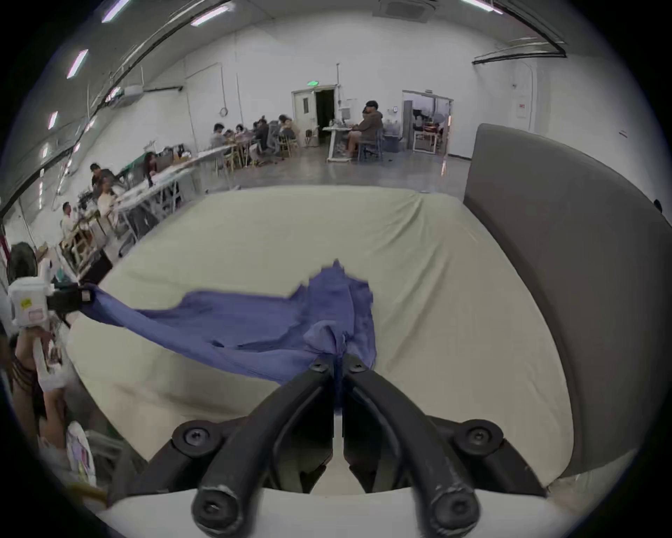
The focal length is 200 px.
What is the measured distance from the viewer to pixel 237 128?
462.5cm

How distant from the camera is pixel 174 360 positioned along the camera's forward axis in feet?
1.146

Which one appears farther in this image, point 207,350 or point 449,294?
point 449,294

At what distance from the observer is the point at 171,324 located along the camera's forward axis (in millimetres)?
404

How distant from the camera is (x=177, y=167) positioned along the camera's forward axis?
4.852ft

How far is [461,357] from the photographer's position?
0.358 metres

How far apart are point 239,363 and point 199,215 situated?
1.061 metres

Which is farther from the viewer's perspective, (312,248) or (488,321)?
(312,248)

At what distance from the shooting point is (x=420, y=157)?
4.690 meters

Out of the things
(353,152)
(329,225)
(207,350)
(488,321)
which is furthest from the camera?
(353,152)

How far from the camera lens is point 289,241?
71.1 cm

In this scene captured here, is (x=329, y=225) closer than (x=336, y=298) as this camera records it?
No

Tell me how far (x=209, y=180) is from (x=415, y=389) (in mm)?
5120

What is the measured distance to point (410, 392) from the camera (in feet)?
1.049

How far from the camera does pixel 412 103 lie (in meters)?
4.582

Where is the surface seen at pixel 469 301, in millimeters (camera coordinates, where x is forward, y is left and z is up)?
(475, -375, -91)

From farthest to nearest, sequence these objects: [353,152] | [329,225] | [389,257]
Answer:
[353,152] → [329,225] → [389,257]

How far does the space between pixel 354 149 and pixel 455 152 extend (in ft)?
14.212

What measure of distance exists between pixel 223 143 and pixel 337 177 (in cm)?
299.9

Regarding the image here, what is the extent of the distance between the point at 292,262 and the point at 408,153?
604.8cm

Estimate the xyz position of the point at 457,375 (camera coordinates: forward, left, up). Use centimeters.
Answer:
(33.0, -25.6, -22.4)

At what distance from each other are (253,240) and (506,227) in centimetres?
105.2

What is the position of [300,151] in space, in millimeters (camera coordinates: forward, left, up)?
(5293, 1081, 3539)
